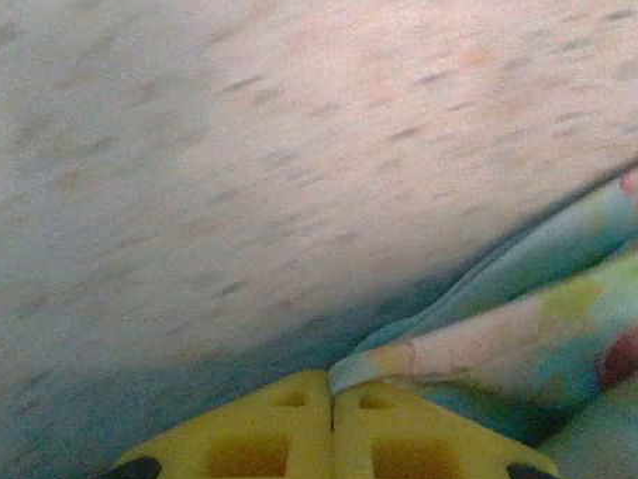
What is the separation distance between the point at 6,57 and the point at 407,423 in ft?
0.248

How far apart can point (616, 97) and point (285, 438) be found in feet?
0.321

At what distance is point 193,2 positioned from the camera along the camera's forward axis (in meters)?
0.082

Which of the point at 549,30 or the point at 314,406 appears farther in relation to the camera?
the point at 549,30

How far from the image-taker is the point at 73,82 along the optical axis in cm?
8.0

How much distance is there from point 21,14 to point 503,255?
0.303 ft

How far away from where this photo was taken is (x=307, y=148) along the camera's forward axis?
95mm

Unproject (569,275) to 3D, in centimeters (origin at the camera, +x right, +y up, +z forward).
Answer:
(5.2, -0.7, 11.3)

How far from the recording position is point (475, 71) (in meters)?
0.102

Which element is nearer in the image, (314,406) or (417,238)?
(314,406)

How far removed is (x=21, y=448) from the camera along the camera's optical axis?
9.2 cm

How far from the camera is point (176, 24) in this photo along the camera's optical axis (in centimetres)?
8.3

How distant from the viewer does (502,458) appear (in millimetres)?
65

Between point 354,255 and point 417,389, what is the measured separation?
26mm

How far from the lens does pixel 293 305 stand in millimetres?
102

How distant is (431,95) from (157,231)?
5.5 centimetres

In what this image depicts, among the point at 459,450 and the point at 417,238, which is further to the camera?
the point at 417,238

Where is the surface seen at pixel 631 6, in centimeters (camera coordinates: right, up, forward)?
(6.5, 4.9, 11.0)

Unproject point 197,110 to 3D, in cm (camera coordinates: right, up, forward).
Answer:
(-1.9, 2.1, 8.7)

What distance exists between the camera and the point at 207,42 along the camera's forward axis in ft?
0.278

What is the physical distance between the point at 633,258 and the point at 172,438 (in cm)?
8.8
